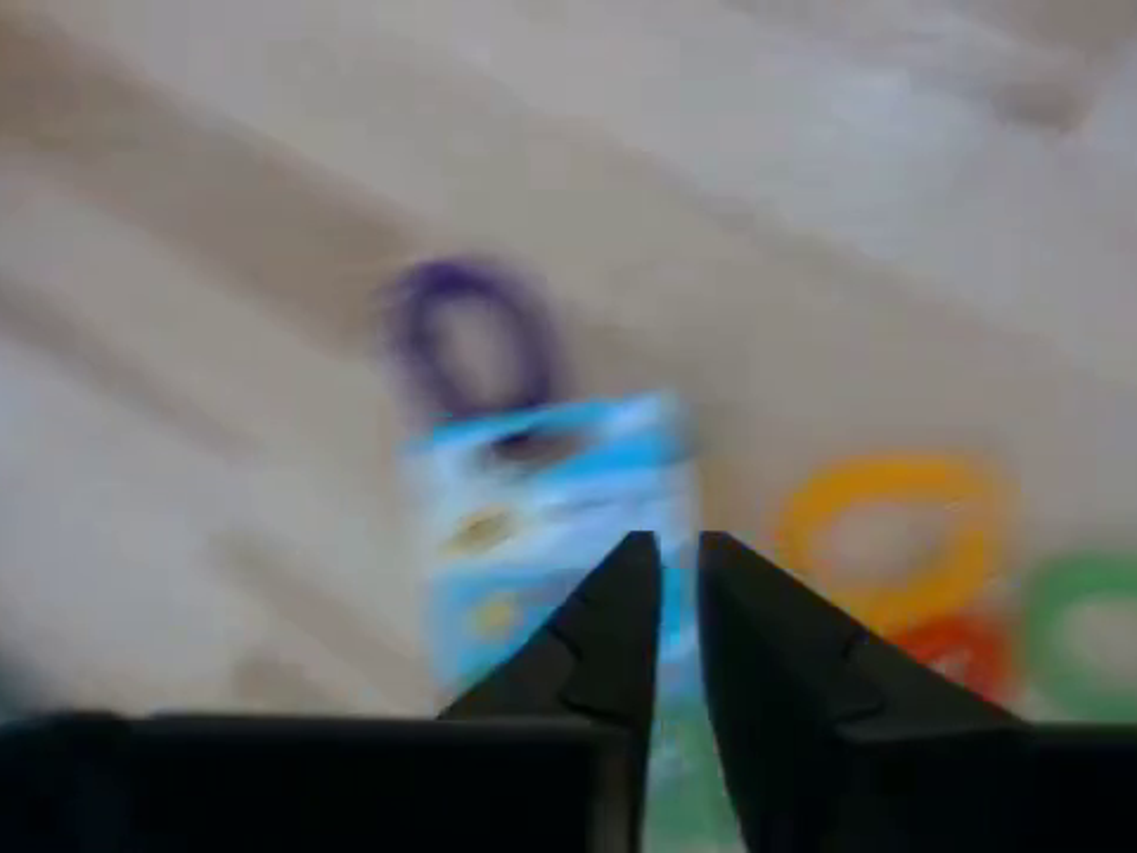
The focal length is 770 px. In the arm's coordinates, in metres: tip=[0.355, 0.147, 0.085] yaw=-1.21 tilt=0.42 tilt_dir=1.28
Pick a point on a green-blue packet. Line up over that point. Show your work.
Green-blue packet: at (550, 527)
Spot straight below the gripper: (770, 462)
Gap right in the picture ≈ -0.051 m
Gap up in the picture ≈ -0.015 m
Picture right, in the arm's axes = (cos(yaw), sin(yaw)) = (cos(-1.21), sin(-1.21)) = (0.353, -0.936)
Picture up, in the arm's axes = (-sin(yaw), cos(yaw)) = (0.936, 0.353)
Move = gap right · picture right + gap up · picture up = -0.051 · (0.353, -0.936) + (-0.015) · (0.936, 0.353) = (-0.032, 0.042) m
Goal = tip + move = (0.355, 0.147) + (-0.032, 0.042) = (0.323, 0.189) m
Distance to move = √((-0.032)² + 0.042²) = 0.053 m
Lined up already (within 0.02 m)? 0.053 ≥ 0.02, so no
